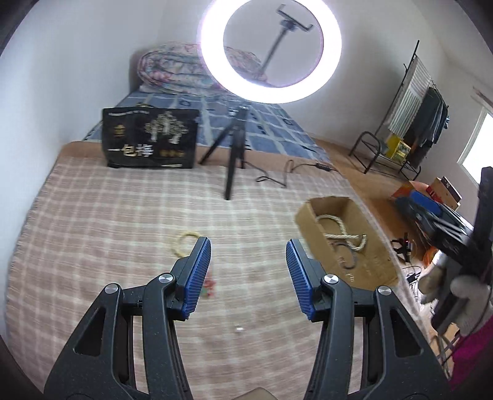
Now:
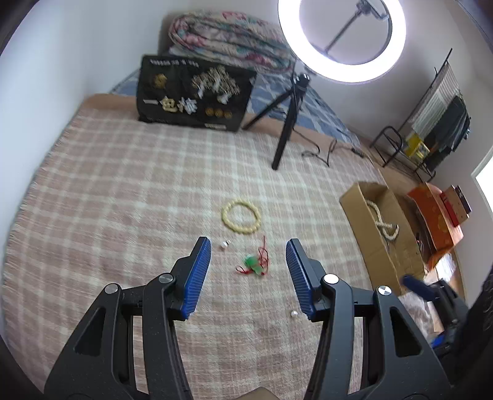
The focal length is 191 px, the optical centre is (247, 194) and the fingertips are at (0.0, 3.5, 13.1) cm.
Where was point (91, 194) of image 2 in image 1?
[71, 233]
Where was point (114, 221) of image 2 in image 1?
[89, 254]
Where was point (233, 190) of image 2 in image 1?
[184, 223]
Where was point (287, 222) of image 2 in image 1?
[235, 247]
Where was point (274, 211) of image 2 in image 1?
[223, 239]
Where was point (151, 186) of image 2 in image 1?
[116, 224]
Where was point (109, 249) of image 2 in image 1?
[86, 275]
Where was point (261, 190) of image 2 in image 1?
[211, 221]
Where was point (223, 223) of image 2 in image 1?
[174, 253]
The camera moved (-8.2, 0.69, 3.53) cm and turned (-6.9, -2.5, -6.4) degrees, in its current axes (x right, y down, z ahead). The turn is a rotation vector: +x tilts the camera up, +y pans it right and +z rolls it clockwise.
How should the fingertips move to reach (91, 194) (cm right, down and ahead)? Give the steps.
Same point in image 1: (71, 233)
Lens distortion: too large to triangulate
Estimated depth ≈ 20.7 cm
Right of the camera ≈ -22.7 cm
Down from the camera ≈ 0.1 cm
Offset = (right, down, depth) − fingertips = (-22.7, 0.1, 20.7) − (0.0, 3.5, 13.1) = (-22.7, -3.4, 7.6) cm
Between the fingers? no
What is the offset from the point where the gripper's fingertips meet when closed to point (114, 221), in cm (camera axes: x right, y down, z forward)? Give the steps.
Same point in image 1: (89, 254)
Lens distortion: too large to triangulate
Estimated depth ≈ 20.3 cm
Right of the camera ≈ -17.3 cm
Down from the camera ≈ 3.6 cm
Offset = (right, down, depth) − fingertips = (-17.3, 3.6, 20.3) − (0.0, 3.5, 13.1) = (-17.3, 0.1, 7.2) cm
Between the fingers? no
